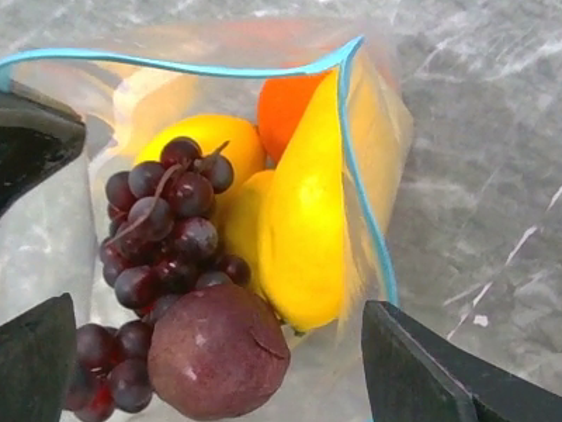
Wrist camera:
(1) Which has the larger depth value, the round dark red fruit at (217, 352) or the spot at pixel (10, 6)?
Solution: the spot at pixel (10, 6)
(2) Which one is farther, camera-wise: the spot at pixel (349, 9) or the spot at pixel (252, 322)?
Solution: the spot at pixel (349, 9)
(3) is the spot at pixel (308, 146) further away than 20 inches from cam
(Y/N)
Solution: N
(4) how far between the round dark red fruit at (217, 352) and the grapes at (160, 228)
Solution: 2.5 inches
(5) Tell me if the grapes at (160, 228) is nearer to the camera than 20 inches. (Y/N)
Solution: Y
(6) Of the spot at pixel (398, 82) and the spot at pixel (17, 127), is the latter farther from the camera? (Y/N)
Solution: N
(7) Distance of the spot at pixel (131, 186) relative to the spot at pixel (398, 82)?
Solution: 7.7 inches
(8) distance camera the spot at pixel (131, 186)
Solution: 10.9 inches
